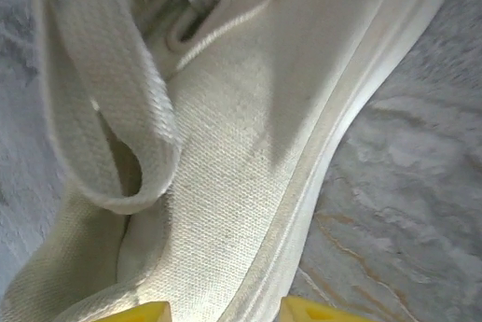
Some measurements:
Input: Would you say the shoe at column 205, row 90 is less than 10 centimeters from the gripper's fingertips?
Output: yep
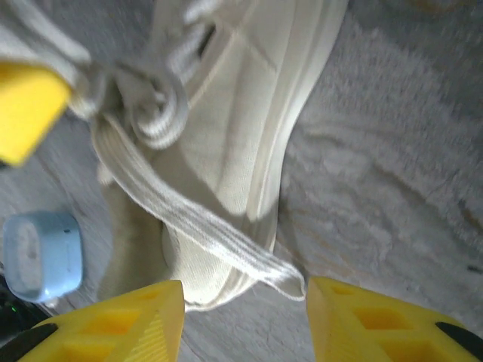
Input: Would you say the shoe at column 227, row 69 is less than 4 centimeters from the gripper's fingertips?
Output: nope
